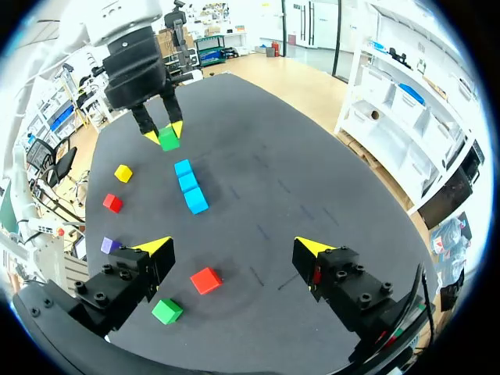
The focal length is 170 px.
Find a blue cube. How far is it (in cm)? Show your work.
Position in the image: (195, 199)
Edges: (190, 191), (201, 211)
Size in the image = √((201 − 190)² + (211 − 191)²) = 23 px
Physical size ≈ 3.8 cm
Depth = focal length × physical size ÷ size in the image = 170 × 3.8 ÷ 23 = 28.1 cm
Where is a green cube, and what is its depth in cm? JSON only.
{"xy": [169, 141], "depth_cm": 26.0}
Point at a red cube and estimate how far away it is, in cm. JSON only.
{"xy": [205, 280], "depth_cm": 19.0}
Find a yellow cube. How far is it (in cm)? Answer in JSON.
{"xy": [123, 172], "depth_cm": 32.5}
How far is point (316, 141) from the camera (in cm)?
36.3
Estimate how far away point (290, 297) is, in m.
0.19
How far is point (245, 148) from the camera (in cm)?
36.3
